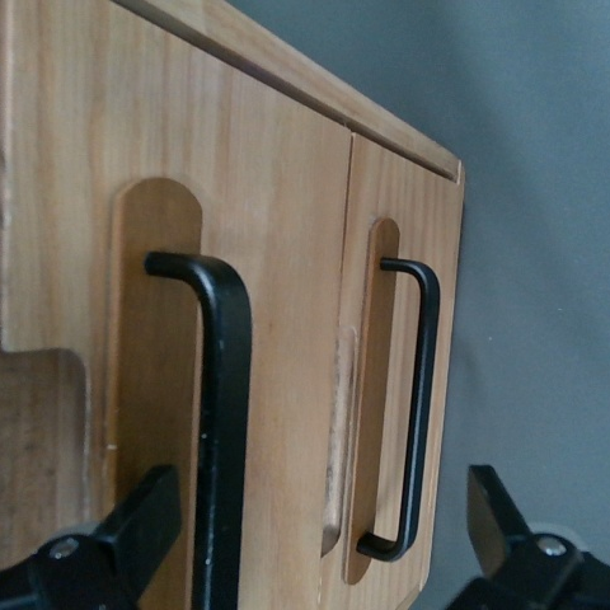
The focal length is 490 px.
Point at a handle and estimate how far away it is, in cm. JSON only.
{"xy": [214, 280], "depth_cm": 12.8}
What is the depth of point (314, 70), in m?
0.203
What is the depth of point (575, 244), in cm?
33.4
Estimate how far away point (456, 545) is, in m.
0.391
